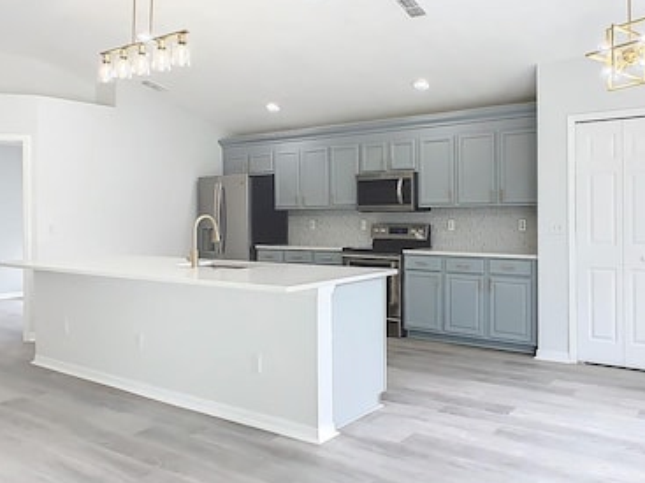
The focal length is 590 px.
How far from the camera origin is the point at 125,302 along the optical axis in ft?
15.1

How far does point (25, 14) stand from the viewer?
5639 mm

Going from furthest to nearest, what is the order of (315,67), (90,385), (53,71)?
(53,71) > (315,67) > (90,385)

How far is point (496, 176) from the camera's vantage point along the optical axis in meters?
5.60

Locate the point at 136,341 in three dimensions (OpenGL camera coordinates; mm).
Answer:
(-1331, -721, -4485)

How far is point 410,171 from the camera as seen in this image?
6.19 m

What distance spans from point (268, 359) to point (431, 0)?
2.81 metres

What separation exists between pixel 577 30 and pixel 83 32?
15.0 feet

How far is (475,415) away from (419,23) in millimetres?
3011

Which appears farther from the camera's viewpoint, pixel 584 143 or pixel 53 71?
pixel 53 71

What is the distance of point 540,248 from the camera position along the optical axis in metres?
4.96

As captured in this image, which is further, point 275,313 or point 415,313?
point 415,313

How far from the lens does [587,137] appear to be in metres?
4.68

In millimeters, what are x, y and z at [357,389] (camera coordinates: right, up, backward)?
(235, -923, -3726)

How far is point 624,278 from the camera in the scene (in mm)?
4553

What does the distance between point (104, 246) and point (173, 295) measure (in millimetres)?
3111

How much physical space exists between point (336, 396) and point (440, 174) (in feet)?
10.3

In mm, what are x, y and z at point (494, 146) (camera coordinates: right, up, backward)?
(1709, 940, -5602)

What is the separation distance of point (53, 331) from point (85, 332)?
0.50 m

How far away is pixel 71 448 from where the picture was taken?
11.3 ft

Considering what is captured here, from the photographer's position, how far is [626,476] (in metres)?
2.77

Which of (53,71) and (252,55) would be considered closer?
(252,55)

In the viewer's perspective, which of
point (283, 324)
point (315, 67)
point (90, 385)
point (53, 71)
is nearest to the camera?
point (283, 324)
